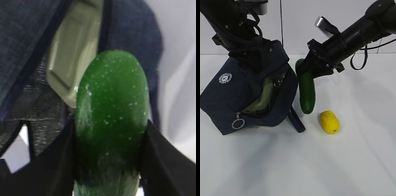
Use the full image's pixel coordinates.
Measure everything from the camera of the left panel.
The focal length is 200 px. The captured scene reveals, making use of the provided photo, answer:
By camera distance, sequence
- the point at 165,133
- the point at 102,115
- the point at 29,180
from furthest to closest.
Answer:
the point at 165,133
the point at 102,115
the point at 29,180

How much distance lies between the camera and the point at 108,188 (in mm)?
99

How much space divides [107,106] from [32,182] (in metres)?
0.039

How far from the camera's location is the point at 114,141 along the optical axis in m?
0.090

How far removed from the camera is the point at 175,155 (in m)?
0.079

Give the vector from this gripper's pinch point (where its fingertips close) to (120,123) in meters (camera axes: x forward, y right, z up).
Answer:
(-0.035, 0.003, 0.010)

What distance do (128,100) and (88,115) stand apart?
0.061 feet

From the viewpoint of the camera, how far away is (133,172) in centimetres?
10.1

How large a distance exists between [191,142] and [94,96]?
0.170 metres

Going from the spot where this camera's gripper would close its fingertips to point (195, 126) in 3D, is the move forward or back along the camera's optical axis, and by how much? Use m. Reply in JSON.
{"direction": "forward", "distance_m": 0.088}

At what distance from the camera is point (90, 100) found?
8.8 cm

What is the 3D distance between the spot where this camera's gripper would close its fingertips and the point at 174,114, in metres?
0.133

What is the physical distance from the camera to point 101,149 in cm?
9.1

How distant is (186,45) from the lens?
0.213m

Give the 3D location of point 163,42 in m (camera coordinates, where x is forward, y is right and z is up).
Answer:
(0.234, 0.078, 0.066)

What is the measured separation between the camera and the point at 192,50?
0.208m

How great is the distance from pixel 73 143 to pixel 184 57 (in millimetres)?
174

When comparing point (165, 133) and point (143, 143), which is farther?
point (165, 133)

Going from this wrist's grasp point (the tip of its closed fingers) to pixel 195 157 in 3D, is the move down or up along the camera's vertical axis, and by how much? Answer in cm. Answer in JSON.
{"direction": "down", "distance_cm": 4.2}

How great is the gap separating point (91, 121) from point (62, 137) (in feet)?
0.056

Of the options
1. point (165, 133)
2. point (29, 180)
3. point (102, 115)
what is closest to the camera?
point (29, 180)

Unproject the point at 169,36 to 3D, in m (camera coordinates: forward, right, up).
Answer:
(0.228, 0.083, 0.072)

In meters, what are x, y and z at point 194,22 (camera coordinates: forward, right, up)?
(0.206, 0.102, 0.080)

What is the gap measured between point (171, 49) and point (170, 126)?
90mm

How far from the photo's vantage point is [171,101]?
230 mm

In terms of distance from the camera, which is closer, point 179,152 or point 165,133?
point 179,152
